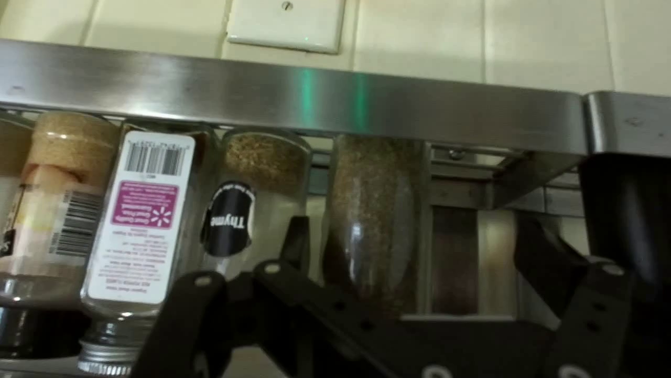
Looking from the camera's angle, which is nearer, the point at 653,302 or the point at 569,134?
the point at 653,302

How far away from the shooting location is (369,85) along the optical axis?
13.9 centimetres

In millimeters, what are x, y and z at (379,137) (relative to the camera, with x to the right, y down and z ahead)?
(14, -19, 136)

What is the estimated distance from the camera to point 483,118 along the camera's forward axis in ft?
0.45

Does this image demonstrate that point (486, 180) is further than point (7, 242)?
Yes

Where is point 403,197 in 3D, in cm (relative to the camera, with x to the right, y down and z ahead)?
(2.4, 0.2, 14.3)

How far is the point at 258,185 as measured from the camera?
0.532 ft

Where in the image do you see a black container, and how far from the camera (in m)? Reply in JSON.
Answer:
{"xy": [629, 210], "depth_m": 0.143}

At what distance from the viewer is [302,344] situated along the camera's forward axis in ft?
0.32

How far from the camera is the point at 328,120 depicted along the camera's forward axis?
135 millimetres

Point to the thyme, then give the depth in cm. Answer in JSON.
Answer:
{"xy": [262, 199], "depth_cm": 16.1}

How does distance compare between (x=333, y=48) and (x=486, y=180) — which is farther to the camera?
(x=333, y=48)

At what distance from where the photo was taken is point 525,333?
9.1cm

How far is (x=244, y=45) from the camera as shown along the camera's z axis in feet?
0.78

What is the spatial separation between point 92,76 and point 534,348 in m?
0.16

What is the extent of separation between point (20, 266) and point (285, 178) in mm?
110

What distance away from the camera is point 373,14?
247 millimetres

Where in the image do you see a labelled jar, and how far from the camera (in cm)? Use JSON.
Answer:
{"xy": [141, 220], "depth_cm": 15.7}

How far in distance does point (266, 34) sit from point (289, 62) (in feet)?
0.07
